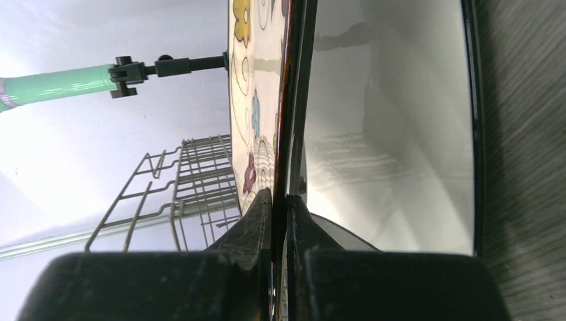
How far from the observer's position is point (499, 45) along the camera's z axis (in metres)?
0.125

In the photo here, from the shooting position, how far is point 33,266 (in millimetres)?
942

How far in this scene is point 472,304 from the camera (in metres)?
0.030

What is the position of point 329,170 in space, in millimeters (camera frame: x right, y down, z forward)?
(45, 10, 293)

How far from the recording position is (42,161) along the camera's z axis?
2.447 feet

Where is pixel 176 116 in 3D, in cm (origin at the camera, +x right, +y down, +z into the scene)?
(-26.1, -10.8, 74.5)

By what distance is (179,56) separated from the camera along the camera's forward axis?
60.9cm

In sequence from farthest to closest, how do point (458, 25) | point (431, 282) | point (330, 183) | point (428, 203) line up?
point (330, 183) > point (428, 203) > point (458, 25) > point (431, 282)

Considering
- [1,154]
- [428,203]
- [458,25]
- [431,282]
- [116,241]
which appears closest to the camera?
[431,282]

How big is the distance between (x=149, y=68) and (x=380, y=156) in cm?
28.9

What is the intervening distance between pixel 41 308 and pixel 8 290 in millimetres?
1237

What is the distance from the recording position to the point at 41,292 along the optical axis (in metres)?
0.032

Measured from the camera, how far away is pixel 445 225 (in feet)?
0.524

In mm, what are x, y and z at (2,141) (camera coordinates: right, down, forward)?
(-625, -42, 675)

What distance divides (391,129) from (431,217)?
62 mm

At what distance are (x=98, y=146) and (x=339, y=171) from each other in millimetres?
702

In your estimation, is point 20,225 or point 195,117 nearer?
point 195,117

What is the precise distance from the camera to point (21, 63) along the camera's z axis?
546 mm

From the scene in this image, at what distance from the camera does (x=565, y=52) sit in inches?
4.08

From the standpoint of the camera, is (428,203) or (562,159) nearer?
(562,159)

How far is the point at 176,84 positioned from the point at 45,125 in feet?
1.002

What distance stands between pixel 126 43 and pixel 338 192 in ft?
1.659

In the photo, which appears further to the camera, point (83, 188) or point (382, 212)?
point (83, 188)
